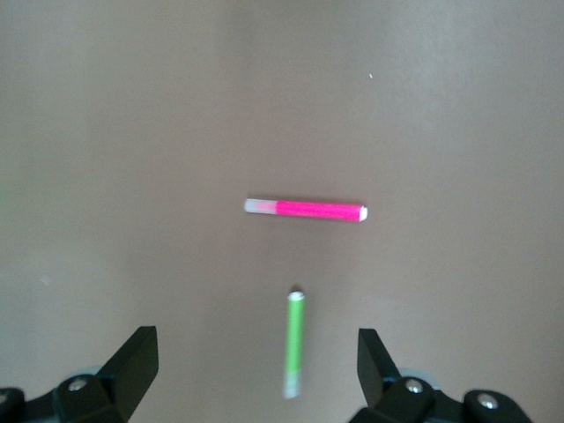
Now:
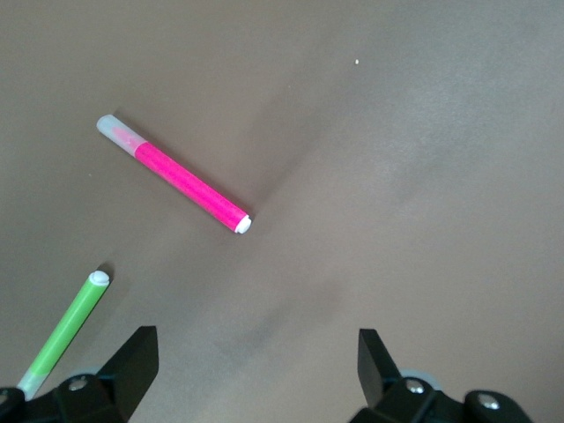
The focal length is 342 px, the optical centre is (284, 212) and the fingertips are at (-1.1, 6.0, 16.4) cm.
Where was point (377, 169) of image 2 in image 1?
[425, 129]
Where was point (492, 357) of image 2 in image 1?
out of view
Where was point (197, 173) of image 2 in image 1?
[316, 200]
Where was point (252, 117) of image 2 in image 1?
[328, 148]
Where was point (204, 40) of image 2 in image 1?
[274, 123]
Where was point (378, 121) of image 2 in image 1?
[406, 101]
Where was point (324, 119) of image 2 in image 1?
[372, 121]
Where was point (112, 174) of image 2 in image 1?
[268, 231]
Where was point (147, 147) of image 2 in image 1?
[281, 204]
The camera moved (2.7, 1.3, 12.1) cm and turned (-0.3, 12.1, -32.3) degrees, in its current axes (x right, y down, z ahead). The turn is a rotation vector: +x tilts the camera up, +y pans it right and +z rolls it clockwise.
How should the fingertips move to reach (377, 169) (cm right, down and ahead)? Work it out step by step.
In image 1: (425, 129)
Lens distortion: small
Without the rotation = (425, 129) rotated by (0.3, -12.1, 32.3) degrees = (370, 196)
Shift in y = 196 - 169 = 27 px
Pixels from centre = 196 - 212 = -16 px
Depth = (focal length * move down - pixels from centre * move ahead) / shift = (342 * 1.3 - (-16) * 12.1) / 27 = (444.6 - (-193.6)) / 27 = 638.2 / 27 = 23.6 cm
Right of the camera = (x - centre x) * depth / focal length = (377 - 284) * 23.6 / 342 = 6.4 cm
Down from the camera = (y - centre y) * depth / focal length = (169 - 212) * 23.6 / 342 = -3.0 cm
Offset = (right, down, depth) - fingertips = (6.4, -3.0, 23.6) - (-1.1, 6.0, 16.4) = (7.5, -9.0, 7.2) cm
Would the fingertips close on that exact spot? no
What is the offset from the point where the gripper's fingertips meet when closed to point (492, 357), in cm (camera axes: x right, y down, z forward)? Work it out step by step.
In image 1: out of view, so can't triangulate
Estimated depth ≈ 24.3 cm
Right of the camera ≈ 15.0 cm
Down from the camera ≈ 10.4 cm
Offset = (right, down, depth) - fingertips = (15.0, 10.4, 24.3) - (-1.1, 6.0, 16.4) = (16.1, 4.4, 7.9) cm
Would the fingertips close on that exact spot? no
